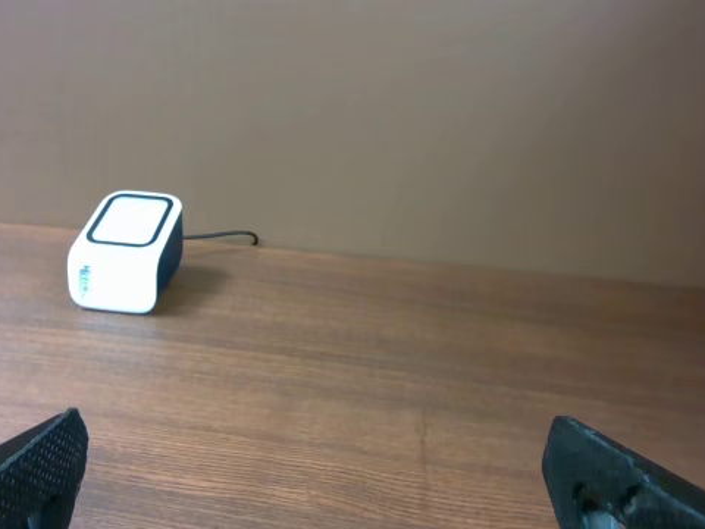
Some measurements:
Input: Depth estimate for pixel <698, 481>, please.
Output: 35.1 centimetres or so.
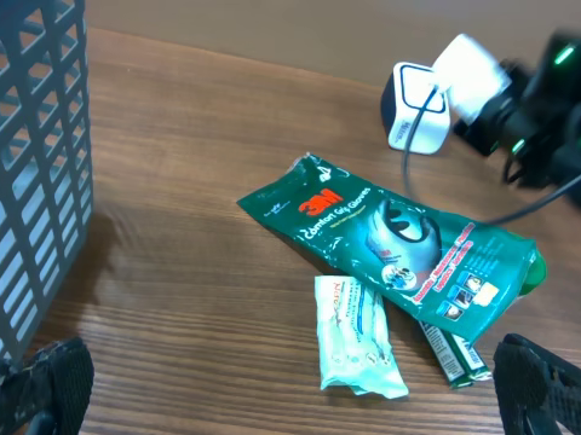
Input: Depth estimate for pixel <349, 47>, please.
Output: 68.5 centimetres or so.
